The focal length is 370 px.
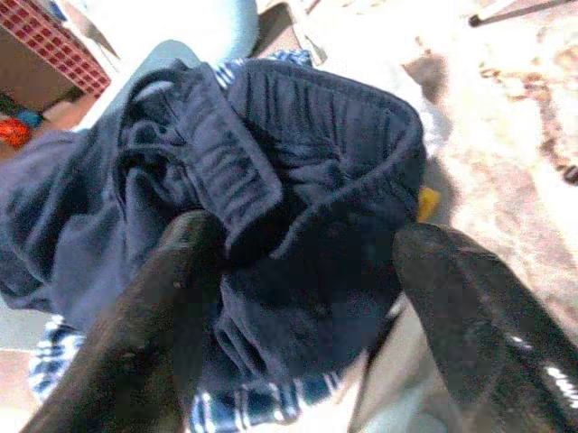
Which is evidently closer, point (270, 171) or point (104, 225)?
point (270, 171)

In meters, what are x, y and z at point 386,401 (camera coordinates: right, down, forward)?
(0.051, 0.099, 0.193)

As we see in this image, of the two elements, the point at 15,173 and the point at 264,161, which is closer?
the point at 264,161

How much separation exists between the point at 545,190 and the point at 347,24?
0.866 m

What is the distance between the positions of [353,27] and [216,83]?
1.196m

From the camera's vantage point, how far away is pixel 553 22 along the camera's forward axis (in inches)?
35.23

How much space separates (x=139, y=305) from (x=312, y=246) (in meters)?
0.057

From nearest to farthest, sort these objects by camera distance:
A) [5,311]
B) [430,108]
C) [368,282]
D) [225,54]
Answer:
[368,282], [430,108], [5,311], [225,54]

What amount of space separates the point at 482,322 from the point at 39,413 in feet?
0.231

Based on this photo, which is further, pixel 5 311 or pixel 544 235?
pixel 544 235

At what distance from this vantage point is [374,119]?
0.146 m

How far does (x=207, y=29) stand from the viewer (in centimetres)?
66.9

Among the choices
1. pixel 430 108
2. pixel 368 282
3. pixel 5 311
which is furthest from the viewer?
pixel 5 311

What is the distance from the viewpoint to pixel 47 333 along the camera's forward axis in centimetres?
27.2

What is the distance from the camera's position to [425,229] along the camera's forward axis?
9.1 centimetres

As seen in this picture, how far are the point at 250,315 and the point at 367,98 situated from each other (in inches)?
3.83

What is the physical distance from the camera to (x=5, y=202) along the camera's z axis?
0.872 feet

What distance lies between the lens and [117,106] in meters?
0.378

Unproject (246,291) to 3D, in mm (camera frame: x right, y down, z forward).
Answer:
(-13, 21, 104)

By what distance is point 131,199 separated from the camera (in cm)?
17.1

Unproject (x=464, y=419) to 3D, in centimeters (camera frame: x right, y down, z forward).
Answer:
(3.1, 3.6, 6.5)

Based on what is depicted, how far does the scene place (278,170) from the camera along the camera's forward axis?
17.3cm

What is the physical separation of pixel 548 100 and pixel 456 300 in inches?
38.27
